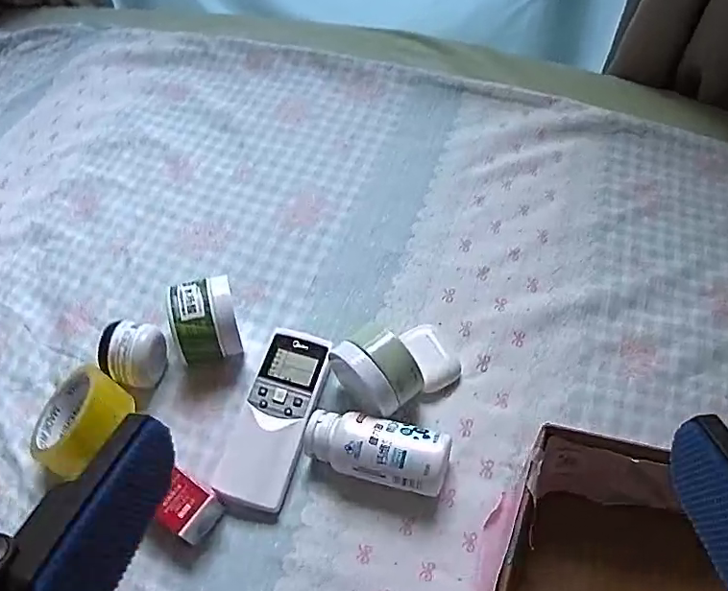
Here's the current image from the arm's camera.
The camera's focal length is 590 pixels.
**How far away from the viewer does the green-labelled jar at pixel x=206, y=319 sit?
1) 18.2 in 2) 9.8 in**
1) 18.2 in

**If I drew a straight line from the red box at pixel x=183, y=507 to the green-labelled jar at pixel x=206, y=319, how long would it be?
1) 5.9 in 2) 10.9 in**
1) 5.9 in

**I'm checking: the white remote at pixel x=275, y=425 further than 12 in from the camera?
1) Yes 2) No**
1) Yes

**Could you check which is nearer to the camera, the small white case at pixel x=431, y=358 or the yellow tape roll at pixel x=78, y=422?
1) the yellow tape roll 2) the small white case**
1) the yellow tape roll

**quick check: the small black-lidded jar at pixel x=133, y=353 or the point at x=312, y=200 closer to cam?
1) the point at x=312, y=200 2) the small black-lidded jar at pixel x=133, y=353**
2) the small black-lidded jar at pixel x=133, y=353

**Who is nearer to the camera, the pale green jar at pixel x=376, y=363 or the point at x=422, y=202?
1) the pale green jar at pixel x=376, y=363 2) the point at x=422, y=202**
1) the pale green jar at pixel x=376, y=363

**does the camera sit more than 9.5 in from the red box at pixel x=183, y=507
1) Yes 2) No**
1) Yes

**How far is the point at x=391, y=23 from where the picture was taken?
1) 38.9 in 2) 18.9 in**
1) 38.9 in

